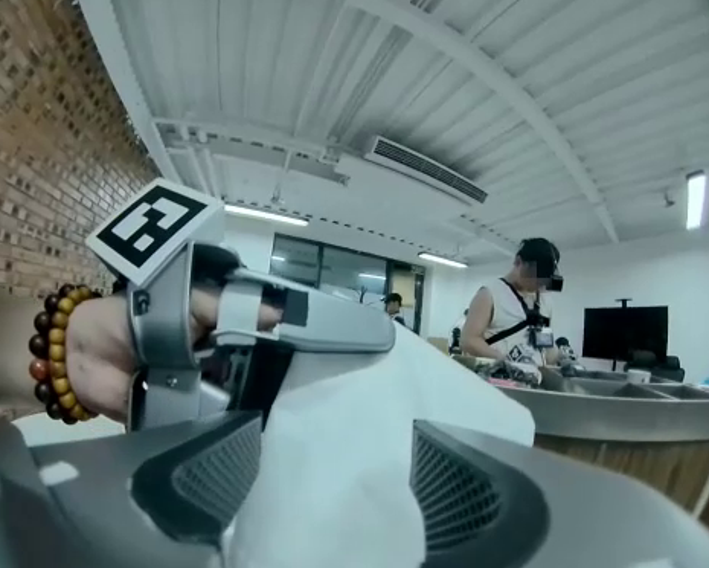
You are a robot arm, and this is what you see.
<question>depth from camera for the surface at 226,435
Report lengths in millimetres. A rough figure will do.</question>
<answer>68 millimetres</answer>
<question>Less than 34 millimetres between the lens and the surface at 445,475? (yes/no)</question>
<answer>No</answer>
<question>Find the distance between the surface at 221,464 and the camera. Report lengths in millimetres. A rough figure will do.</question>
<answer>62 millimetres</answer>
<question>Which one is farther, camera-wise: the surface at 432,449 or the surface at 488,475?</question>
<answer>The surface at 432,449</answer>
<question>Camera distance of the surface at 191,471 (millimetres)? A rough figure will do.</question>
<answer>47 millimetres</answer>
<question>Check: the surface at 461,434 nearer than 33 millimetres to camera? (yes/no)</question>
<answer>No</answer>
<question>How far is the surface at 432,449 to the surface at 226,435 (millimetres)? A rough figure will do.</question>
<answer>81 millimetres</answer>
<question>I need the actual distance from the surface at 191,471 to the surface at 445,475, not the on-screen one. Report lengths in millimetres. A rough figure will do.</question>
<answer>88 millimetres</answer>
